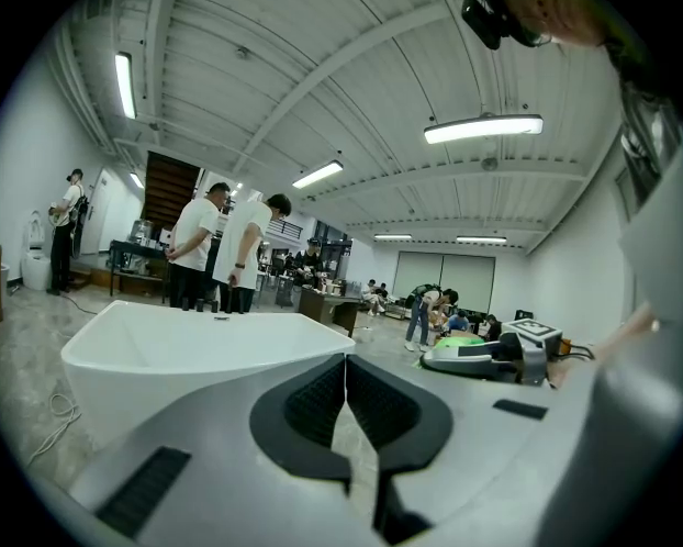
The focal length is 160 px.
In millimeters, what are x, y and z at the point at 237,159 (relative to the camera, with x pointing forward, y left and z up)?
(2627, 2087, 2285)

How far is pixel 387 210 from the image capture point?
13.149ft

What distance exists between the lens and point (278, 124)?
1794 millimetres

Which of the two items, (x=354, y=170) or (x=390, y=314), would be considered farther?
(x=390, y=314)

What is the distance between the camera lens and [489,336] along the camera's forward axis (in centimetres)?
321.2

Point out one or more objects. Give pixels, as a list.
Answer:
- bottle (462, 343)

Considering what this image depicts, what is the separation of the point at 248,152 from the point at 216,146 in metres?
0.822

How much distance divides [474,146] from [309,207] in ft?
13.205

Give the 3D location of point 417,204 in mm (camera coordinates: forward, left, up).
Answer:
(3353, -1701, 1535)

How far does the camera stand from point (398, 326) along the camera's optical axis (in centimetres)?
435.7

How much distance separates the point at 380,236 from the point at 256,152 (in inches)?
155.27

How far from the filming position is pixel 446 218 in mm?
3557

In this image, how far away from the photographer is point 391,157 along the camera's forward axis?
2170 mm

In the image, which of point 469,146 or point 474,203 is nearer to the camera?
point 469,146

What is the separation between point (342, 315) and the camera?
8.846 ft

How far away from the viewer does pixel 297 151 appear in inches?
93.17

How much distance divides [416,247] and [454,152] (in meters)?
3.993

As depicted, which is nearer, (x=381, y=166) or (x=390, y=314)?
(x=381, y=166)
